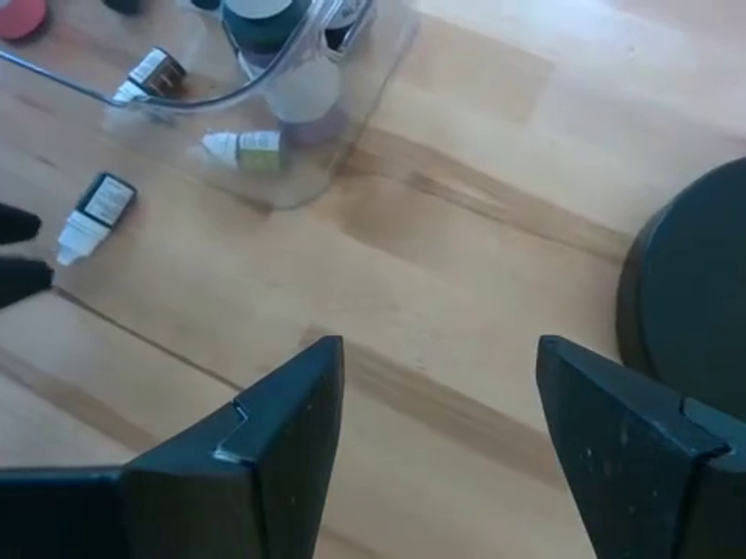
Check the distance from my fingertips to the white cap seen at (x=83, y=233). Give it in cm. Number only.
21
